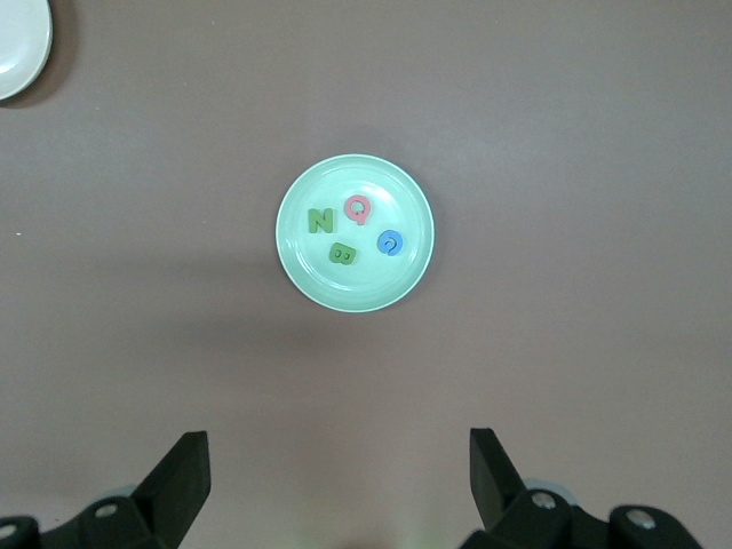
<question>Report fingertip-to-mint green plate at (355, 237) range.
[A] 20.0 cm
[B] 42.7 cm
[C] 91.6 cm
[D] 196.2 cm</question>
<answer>[B]</answer>
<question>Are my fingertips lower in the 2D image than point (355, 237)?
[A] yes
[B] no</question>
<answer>[A]</answer>
